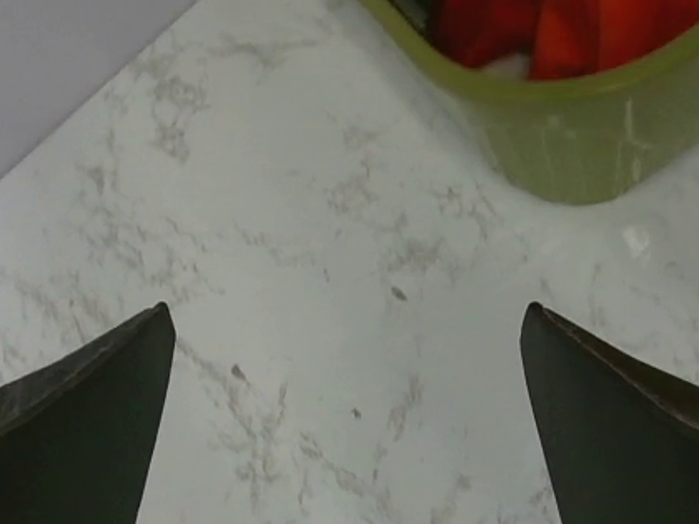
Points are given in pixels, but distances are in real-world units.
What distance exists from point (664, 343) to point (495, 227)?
0.118m

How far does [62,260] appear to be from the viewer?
0.563 meters

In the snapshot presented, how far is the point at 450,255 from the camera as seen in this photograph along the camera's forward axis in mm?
416

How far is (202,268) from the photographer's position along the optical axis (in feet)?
1.631

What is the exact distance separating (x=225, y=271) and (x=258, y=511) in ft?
0.554

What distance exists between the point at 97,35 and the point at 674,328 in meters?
0.504

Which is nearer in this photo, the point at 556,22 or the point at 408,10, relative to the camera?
the point at 556,22

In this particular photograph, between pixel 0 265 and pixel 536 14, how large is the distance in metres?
0.507

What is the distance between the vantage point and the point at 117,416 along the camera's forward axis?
117 mm

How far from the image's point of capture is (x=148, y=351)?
0.135 m

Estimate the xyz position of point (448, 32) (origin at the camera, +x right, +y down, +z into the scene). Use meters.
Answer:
(0.054, -0.126, 0.351)

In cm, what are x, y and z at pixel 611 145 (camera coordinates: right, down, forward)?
(12.0, -5.3, 29.4)

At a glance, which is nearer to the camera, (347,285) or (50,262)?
(347,285)

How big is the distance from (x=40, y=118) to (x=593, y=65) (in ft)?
1.628

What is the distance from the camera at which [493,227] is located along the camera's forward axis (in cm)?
40.9

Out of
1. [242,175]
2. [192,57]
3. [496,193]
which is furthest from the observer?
[192,57]

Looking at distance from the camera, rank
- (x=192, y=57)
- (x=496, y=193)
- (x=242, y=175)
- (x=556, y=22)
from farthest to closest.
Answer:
(x=192, y=57)
(x=242, y=175)
(x=496, y=193)
(x=556, y=22)

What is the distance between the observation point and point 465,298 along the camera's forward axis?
1.329ft

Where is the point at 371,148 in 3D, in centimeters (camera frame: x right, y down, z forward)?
(1.6, -8.1, 46.1)

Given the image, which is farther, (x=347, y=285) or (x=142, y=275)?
(x=142, y=275)

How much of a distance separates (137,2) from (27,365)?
322 millimetres

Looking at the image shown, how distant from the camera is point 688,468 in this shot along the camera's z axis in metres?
0.078

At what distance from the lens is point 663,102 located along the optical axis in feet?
0.860
